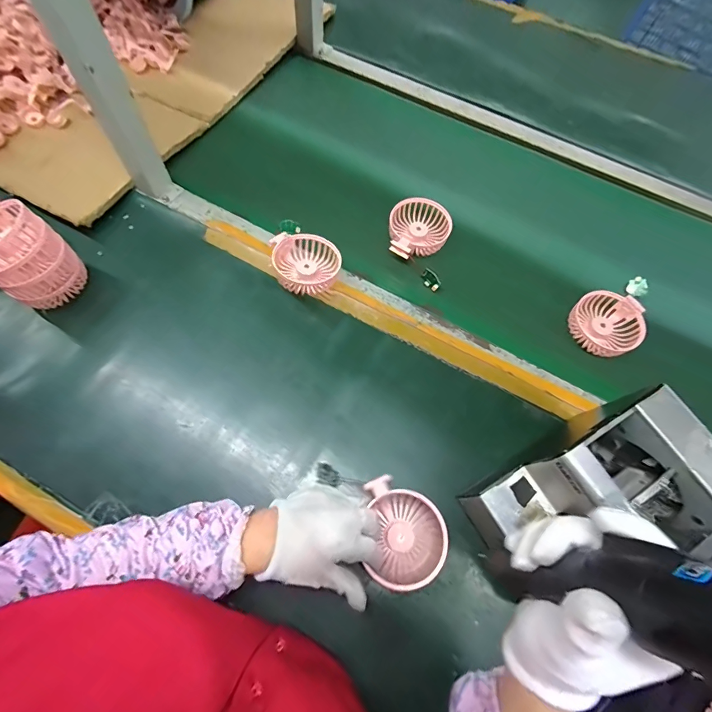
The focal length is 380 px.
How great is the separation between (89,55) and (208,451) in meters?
0.448

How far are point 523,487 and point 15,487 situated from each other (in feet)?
1.692

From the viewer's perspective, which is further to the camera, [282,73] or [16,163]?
[282,73]

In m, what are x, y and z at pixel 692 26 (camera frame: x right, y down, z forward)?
(1.471, -1.442, 1.670)

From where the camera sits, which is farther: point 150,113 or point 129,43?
point 129,43

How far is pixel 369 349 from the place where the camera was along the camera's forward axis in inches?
19.37

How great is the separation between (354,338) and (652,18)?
2.311 metres

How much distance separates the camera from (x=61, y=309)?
505 millimetres

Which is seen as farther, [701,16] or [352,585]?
[701,16]

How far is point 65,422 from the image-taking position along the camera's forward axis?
442 millimetres

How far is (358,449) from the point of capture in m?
0.441

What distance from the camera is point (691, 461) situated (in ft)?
0.990

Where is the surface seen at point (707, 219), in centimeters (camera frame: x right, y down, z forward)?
(54.1, -21.1, 58.8)

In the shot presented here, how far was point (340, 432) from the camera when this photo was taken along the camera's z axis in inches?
17.72

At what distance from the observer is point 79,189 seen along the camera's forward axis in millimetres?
618

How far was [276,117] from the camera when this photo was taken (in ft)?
2.303

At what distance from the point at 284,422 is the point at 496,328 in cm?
54.2

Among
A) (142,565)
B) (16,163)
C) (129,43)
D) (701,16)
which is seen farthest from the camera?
(701,16)

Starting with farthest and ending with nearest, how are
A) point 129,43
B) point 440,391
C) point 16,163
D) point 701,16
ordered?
point 701,16 → point 129,43 → point 16,163 → point 440,391

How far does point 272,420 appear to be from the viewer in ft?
1.501

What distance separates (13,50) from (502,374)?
35.72 inches

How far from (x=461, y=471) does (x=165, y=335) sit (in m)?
0.405

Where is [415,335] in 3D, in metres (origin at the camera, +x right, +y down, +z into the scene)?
(0.079, -0.027, 0.504)
